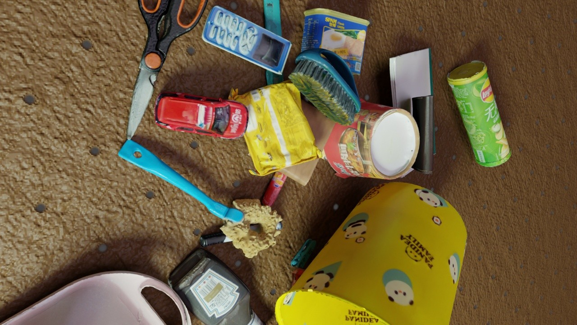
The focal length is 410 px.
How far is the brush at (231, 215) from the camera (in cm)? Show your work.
Edges: (129, 140), (267, 248)
Physical size parallel to the image plane ~ 23.8 cm
Size in the image = sqrt((267 - 129)**2 + (248 - 140)**2) = 175 px
Depth = focal length * physical size / size in the image = 410 * 23.8 / 175 = 55.8 cm
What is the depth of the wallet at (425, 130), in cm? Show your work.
Edges: (423, 96), (424, 173)
Physical size parallel to the image plane ~ 12.7 cm
Size in the image = sqrt((424 - 423)**2 + (173 - 96)**2) = 77 px
Depth = focal length * physical size / size in the image = 410 * 12.7 / 77 = 67.6 cm
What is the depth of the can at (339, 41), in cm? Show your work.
Edges: (303, 31), (364, 48)
Physical size parallel to the image plane ~ 9.7 cm
Size in the image = sqrt((364 - 303)**2 + (48 - 31)**2) = 63 px
Depth = focal length * physical size / size in the image = 410 * 9.7 / 63 = 63.1 cm
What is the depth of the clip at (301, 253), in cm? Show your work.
Edges: (311, 239), (295, 267)
Physical size parallel to the image plane ~ 5.4 cm
Size in the image = sqrt((311 - 295)**2 + (267 - 239)**2) = 32 px
Depth = focal length * physical size / size in the image = 410 * 5.4 / 32 = 69.2 cm
